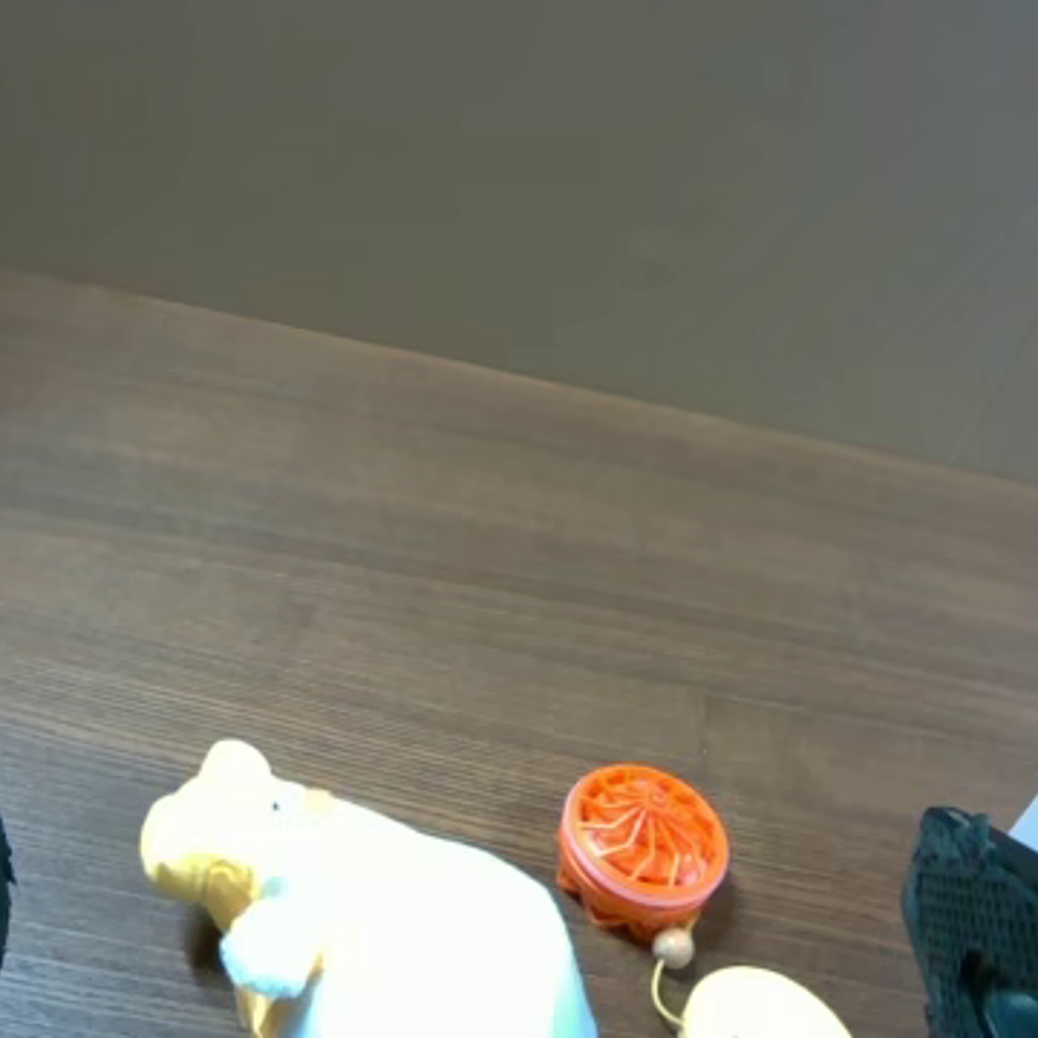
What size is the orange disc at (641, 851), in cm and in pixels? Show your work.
Actual size ~ 5.0 cm
Endpoints: (561, 823), (718, 879)
Apparent size = sqrt((718 - 561)**2 + (879 - 823)**2) = 167 px
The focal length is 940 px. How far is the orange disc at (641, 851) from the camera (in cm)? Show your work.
Distance from the camera = focal length * actual size / apparent size = 940 * 5.0 / 167 = 28.1 cm
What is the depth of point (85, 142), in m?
0.587
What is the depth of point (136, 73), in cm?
56.0
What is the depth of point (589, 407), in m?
0.599
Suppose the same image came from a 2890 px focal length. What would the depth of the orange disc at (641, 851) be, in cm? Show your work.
Distance from the camera = focal length * actual size / apparent size = 2890 * 5.0 / 167 = 86.5 cm
